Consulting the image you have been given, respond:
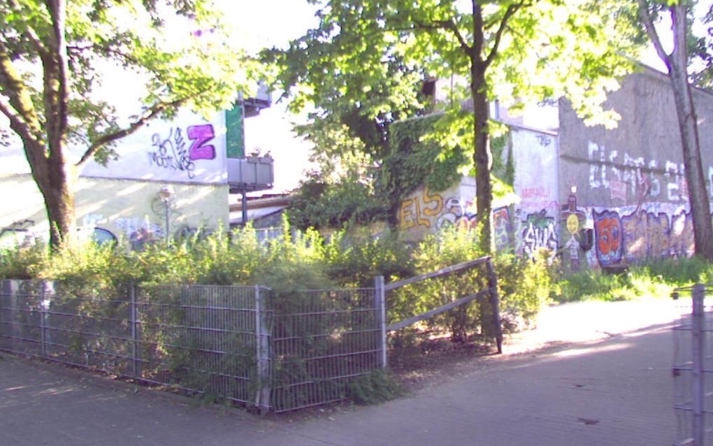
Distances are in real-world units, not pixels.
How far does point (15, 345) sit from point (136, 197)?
1396 cm

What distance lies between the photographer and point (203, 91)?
1120cm

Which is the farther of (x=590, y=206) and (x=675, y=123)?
(x=675, y=123)

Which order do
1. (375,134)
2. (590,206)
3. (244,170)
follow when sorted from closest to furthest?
(590,206) → (244,170) → (375,134)

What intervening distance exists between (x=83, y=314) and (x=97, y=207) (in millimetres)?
15679

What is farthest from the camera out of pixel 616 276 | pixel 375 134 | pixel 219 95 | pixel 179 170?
pixel 375 134

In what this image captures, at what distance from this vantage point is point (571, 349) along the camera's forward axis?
9.18 m

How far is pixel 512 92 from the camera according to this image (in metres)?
12.6

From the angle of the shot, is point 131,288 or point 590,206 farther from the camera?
point 590,206

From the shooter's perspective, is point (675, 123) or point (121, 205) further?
point (675, 123)

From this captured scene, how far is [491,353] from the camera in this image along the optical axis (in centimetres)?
896

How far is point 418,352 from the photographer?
8298 mm

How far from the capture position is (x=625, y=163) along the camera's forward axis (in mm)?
25215

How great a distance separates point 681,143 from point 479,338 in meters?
23.2

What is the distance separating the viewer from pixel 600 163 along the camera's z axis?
78.2 ft

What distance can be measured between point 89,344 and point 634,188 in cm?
2191

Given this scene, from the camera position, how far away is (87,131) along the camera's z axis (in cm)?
1924

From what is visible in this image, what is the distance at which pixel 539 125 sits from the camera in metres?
22.6

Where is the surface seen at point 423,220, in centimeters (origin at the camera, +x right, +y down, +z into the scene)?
(183, -6, 1881)

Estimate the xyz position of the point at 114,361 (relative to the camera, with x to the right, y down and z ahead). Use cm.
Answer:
(-300, 169, 895)

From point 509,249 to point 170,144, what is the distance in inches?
714

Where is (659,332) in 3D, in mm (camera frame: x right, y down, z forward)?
(4566, 1595, 10120)

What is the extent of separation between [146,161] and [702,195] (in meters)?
19.7
